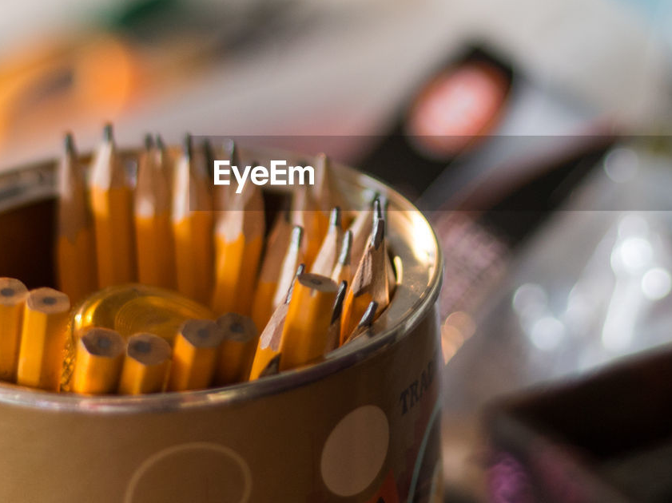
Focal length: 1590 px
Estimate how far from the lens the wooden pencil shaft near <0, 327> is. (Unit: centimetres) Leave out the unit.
26
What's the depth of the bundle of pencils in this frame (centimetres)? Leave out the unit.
31
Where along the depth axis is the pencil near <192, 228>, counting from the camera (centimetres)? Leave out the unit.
30
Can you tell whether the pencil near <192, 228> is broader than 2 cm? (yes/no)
No
